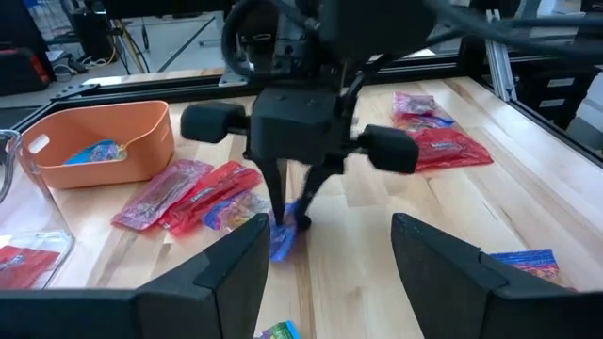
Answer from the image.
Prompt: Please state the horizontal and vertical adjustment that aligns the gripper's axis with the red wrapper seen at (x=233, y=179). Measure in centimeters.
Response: Left: 8.9 centimetres; down: 6.6 centimetres.

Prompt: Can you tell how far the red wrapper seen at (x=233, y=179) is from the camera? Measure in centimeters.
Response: Approx. 33.5 centimetres.

